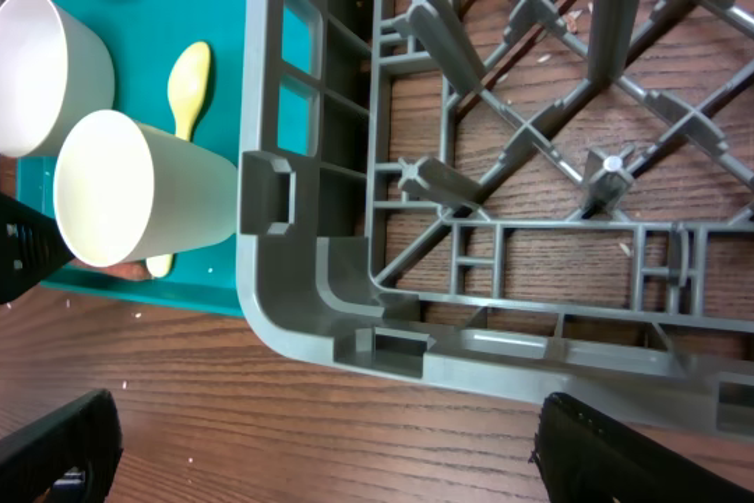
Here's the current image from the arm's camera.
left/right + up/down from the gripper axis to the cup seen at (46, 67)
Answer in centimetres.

21.5 cm left / 5.5 cm up

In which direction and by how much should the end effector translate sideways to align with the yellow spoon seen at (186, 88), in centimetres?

9.3 cm left

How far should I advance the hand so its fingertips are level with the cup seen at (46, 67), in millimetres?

294 mm

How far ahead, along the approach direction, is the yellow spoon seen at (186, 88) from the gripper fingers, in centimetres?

23.8 cm

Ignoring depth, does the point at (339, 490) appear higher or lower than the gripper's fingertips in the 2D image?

Lower

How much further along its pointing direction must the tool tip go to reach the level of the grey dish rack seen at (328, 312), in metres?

0.084 m

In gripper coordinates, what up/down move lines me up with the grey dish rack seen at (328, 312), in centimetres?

2.7 cm down

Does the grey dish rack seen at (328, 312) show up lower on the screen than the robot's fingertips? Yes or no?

No

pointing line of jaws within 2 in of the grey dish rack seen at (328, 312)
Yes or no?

Yes

